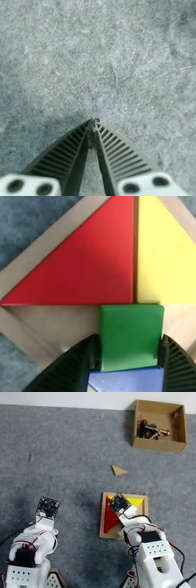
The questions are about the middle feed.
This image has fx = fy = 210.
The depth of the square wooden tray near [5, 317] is 10.9 cm.
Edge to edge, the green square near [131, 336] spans 3.3 cm.
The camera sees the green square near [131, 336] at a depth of 11.1 cm.
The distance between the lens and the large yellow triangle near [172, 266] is 12.2 cm.
